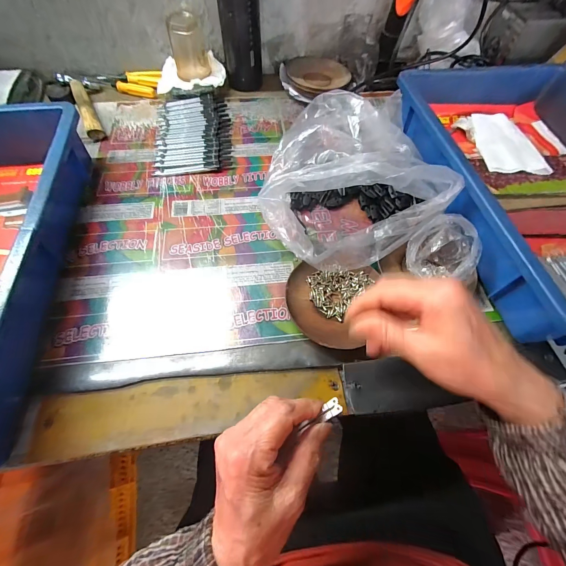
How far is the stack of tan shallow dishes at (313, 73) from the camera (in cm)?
54.2
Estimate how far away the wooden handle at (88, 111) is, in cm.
47.2
